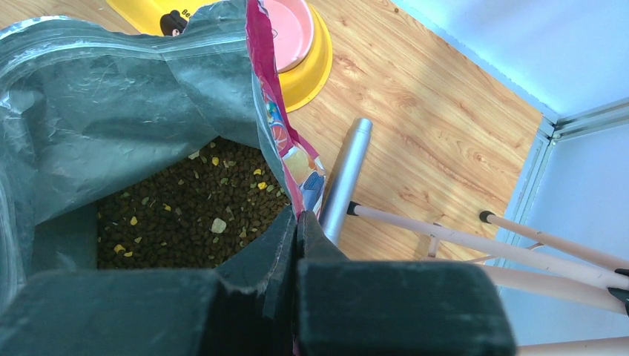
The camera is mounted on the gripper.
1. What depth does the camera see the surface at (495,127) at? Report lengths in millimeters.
554
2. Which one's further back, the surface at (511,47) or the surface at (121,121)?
surface at (511,47)
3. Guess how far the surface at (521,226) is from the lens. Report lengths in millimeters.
403
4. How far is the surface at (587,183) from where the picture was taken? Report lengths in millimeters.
524
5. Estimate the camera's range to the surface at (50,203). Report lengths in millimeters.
197
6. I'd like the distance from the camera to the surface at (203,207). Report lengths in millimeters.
324
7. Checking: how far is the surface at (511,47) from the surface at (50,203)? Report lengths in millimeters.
658
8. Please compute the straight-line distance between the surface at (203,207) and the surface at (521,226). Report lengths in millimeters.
388
